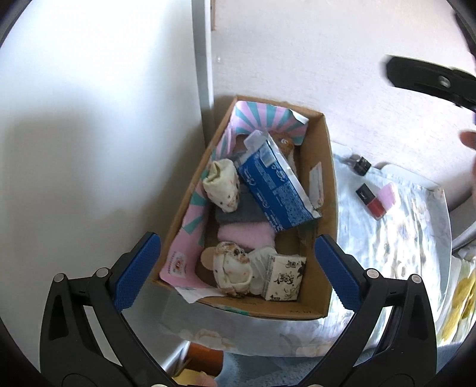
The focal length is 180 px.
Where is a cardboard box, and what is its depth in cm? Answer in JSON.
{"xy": [311, 305], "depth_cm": 17.0}
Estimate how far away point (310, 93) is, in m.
0.280
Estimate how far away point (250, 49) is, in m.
0.229
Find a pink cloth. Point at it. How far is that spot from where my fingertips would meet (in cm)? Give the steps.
Where the fingertips would meet: pixel (236, 237), depth ~ 13.1 cm
Pink cloth: pixel (248, 235), depth ~ 24.8 cm
Forward = object depth - fingertip depth = 24.8 - 13.1 = 11.7 cm
Right of the fingertips ~ 1.7 cm
Down from the fingertips ~ 2.9 cm
Straight-line distance = sqrt(forward**2 + right**2 + down**2) = sqrt(11.7**2 + 1.7**2 + 2.9**2) = 12.2 cm
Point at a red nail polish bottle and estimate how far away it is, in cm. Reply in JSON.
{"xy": [364, 192], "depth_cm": 31.1}
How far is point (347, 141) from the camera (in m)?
0.347
